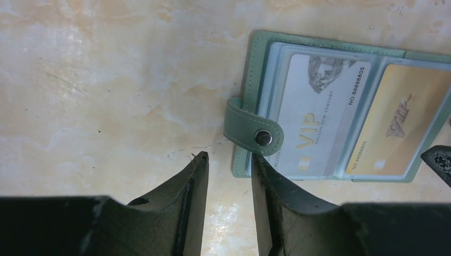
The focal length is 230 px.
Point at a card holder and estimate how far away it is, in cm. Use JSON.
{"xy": [246, 118], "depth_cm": 13.6}
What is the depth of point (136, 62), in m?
0.137
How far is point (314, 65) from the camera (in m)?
0.140
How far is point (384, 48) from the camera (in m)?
0.153
